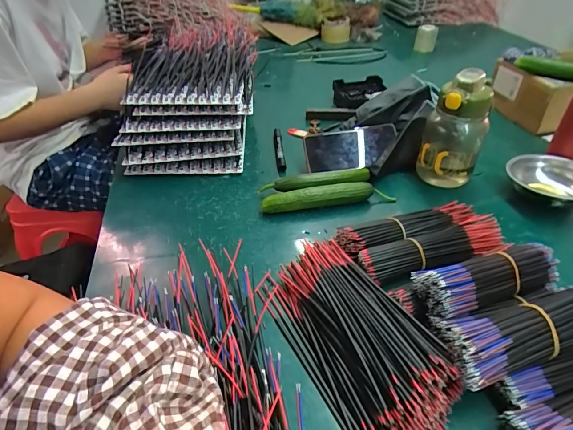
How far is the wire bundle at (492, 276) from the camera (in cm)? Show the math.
Edges: (419, 298), (555, 262)
Real span ≈ 14.8 cm
Span in the image = √((555 - 419)² + (298 - 262)²) = 141 px
Focal length ≈ 360 px
Depth = focal length · real span / span in the image = 360 · 14.8 / 141 = 37.8 cm
